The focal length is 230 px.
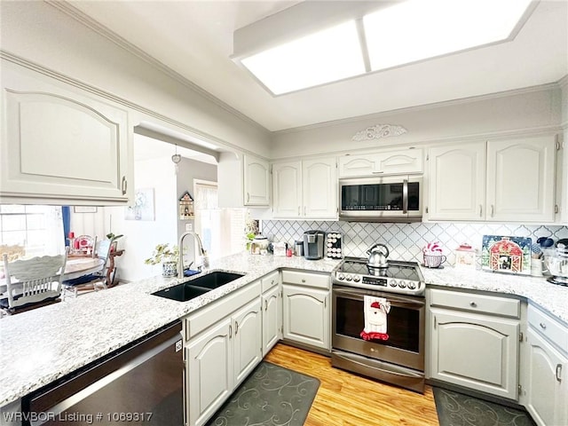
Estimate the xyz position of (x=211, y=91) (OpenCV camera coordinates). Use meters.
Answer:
(-0.60, -1.01, 1.94)

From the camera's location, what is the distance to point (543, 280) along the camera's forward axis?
1.88 meters

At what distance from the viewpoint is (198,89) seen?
186 cm

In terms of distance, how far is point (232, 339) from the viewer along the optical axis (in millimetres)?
1799

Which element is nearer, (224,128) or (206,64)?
(206,64)

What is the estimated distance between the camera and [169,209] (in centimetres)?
397

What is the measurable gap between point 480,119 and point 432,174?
0.59 m

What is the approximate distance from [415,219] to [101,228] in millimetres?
5855

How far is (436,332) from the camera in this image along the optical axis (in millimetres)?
1929

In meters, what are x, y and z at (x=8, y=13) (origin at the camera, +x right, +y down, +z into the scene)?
(-1.14, -0.82, 0.96)

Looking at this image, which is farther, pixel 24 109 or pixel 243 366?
pixel 243 366

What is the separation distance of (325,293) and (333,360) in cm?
61

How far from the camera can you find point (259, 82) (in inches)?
59.8

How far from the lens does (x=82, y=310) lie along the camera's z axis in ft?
4.42

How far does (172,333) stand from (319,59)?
1.74 metres

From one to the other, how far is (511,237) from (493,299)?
73cm

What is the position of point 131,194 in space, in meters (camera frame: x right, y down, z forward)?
(-0.94, -0.11, 1.44)

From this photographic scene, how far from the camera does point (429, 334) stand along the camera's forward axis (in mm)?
1957

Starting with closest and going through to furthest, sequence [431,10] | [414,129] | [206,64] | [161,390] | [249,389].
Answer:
1. [431,10]
2. [161,390]
3. [206,64]
4. [249,389]
5. [414,129]

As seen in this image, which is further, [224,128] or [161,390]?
[224,128]

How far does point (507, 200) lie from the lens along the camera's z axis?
1.99 metres

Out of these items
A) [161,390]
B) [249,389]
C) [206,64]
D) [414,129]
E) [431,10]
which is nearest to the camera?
[431,10]

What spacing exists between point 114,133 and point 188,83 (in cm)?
73
